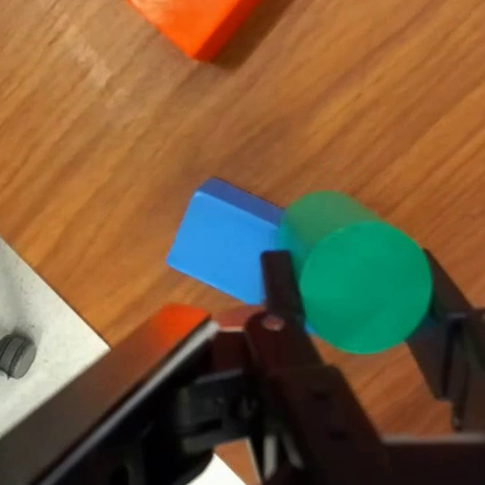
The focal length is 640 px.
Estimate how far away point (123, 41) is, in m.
0.227
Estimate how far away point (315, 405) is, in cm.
9.4
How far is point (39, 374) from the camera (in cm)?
111.3
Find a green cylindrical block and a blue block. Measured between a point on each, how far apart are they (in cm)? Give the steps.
Green cylindrical block: at (365, 281), depth ≈ 14.8 cm
Blue block: at (229, 226), depth ≈ 20.1 cm
Difference across the image ≈ 3.5 cm
Depth difference = 20.1 − 14.8 = 5.3 cm
Straight-line distance = √(difference across the image² + depth difference²) = √(3.5² + 5.3²) = 6.4 cm
